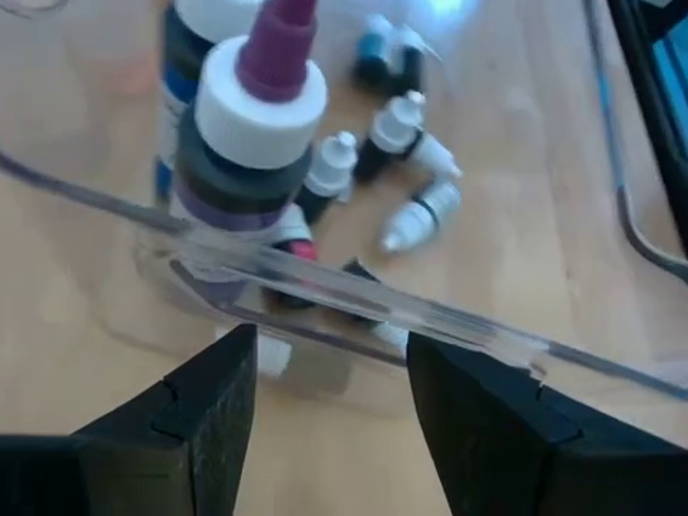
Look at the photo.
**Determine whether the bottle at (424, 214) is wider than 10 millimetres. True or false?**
true

